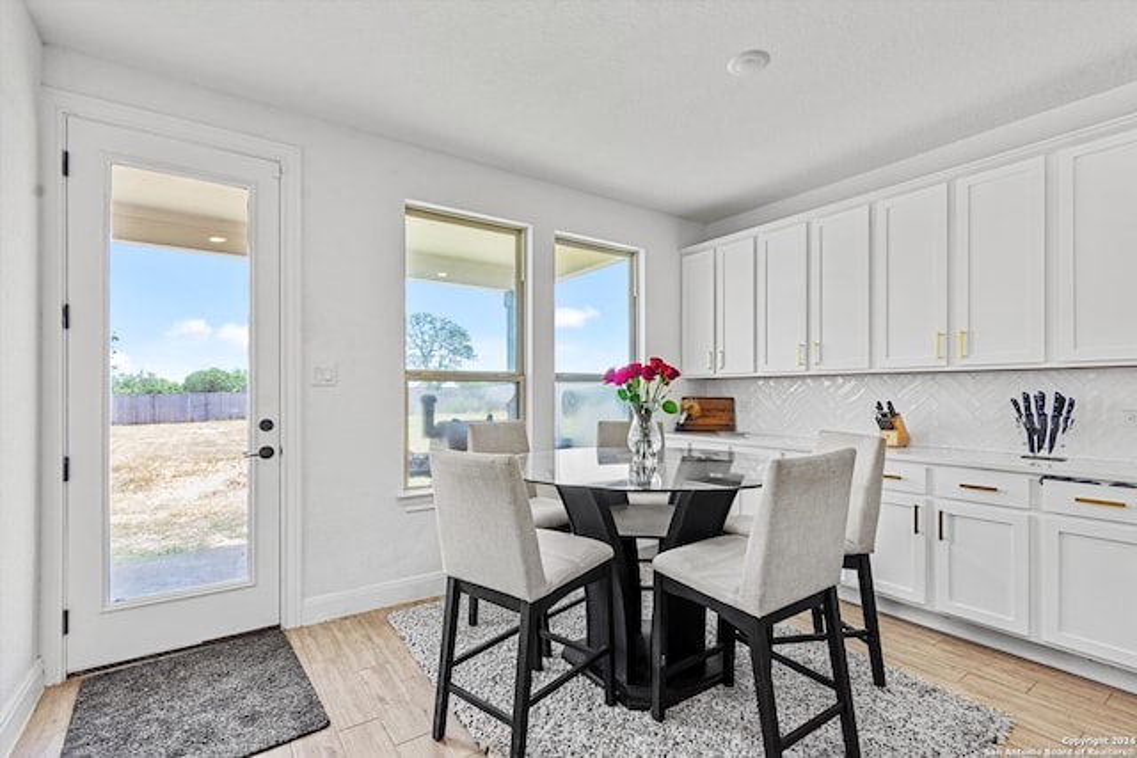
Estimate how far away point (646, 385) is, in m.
2.598
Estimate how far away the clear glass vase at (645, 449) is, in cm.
261.1
